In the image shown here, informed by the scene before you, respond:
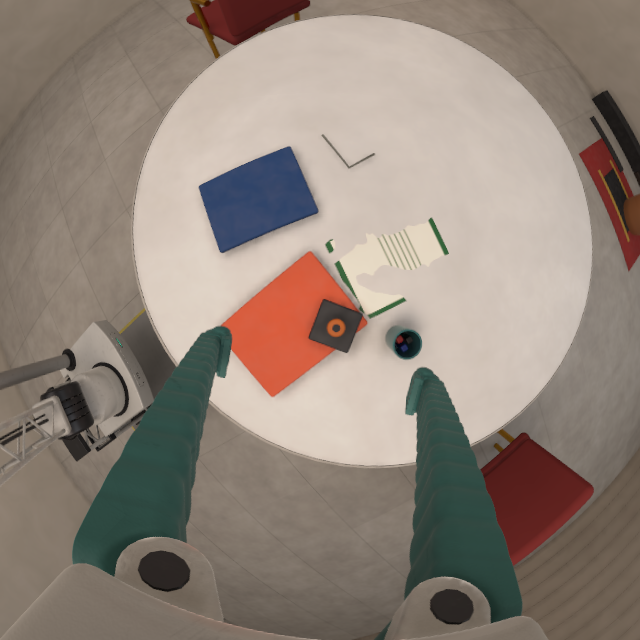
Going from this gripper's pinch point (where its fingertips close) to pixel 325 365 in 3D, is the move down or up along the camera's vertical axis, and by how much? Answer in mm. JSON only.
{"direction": "down", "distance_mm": 59}

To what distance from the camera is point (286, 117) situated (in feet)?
2.100

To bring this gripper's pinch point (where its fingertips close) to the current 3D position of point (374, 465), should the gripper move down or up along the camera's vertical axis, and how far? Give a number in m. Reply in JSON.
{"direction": "down", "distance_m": 0.357}

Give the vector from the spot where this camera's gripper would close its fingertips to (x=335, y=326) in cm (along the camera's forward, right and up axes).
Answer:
(33.2, 3.3, 3.8)

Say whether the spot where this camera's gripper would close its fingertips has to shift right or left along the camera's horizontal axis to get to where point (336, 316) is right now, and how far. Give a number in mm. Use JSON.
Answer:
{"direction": "right", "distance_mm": 37}

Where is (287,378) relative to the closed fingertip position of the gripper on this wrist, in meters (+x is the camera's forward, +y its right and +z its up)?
(0.386, -0.079, -0.089)

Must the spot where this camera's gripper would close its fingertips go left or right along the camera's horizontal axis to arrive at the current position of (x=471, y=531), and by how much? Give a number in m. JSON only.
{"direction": "right", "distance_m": 0.042}

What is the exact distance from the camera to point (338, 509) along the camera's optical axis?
155.7 centimetres

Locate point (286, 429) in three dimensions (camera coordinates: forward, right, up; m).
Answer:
(0.718, -0.088, -0.287)

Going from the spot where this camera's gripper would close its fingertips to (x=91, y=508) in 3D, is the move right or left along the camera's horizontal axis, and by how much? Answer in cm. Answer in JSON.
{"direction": "left", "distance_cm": 5.1}

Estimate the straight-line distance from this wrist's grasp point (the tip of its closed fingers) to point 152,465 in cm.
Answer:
23.8

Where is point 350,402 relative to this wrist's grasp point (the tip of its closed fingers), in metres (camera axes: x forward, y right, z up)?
(0.411, 0.077, -0.157)

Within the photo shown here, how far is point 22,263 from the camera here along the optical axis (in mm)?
1425

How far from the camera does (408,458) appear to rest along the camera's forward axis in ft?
2.379

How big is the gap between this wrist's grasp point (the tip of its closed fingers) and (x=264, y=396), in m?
0.458

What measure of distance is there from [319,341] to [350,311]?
99 millimetres

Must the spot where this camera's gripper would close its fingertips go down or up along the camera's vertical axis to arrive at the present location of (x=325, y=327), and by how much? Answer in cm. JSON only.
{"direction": "up", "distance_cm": 3.5}

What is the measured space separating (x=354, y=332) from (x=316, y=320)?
3.60 inches

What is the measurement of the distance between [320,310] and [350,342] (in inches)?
3.98

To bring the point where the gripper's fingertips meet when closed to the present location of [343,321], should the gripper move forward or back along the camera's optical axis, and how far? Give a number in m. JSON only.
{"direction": "forward", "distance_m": 0.358}
